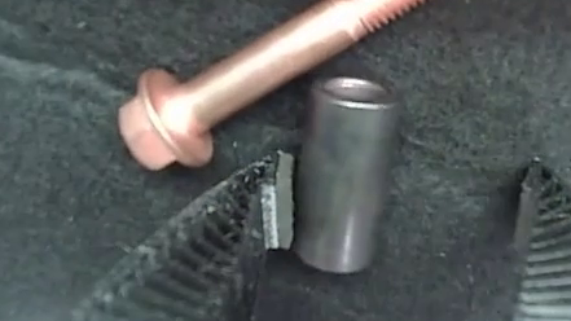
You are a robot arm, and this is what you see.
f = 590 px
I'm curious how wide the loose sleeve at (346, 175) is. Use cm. 2.1 centimeters, roughly.
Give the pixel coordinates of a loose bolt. (297, 52)
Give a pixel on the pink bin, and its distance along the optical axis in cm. I don't see a pink bin.
